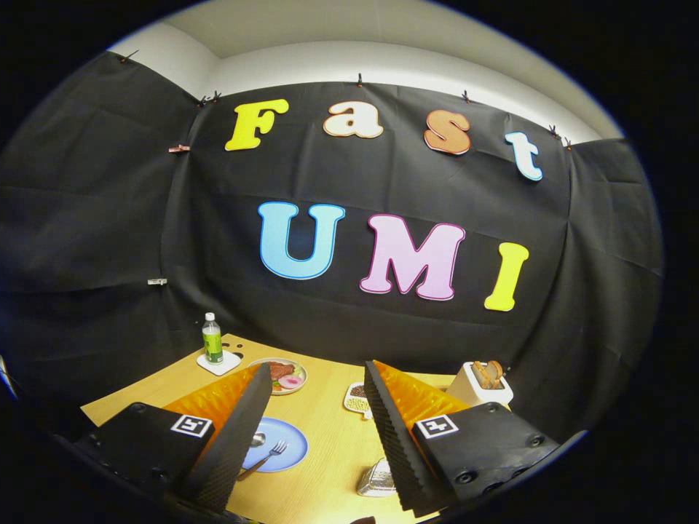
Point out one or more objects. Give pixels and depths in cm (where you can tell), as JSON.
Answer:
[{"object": "white coaster", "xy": [229, 364], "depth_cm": 67.2}, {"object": "wooden table", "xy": [326, 422], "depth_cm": 48.8}, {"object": "wire cutlery holder", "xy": [378, 480]}, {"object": "blue plate", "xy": [284, 441], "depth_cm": 37.9}]

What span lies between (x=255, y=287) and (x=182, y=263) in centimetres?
39.8

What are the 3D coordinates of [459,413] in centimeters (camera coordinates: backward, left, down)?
(-6.9, -4.7, 6.7)

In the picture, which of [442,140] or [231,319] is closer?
[442,140]

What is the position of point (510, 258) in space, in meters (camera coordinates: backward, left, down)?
(-0.814, -0.659, -0.023)

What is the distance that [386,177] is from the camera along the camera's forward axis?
2.760 feet

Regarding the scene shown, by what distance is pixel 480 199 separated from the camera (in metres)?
0.813

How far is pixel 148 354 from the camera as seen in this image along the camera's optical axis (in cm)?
71.8

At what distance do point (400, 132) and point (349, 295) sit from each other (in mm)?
784

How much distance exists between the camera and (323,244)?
2.872 ft

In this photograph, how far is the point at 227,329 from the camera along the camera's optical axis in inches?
37.19

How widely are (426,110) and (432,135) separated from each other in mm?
157

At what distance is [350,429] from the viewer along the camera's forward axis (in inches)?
18.29

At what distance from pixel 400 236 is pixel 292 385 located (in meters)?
0.686

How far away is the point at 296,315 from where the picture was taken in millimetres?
908

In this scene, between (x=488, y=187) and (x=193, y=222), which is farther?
(x=193, y=222)

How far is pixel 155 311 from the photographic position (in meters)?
0.796
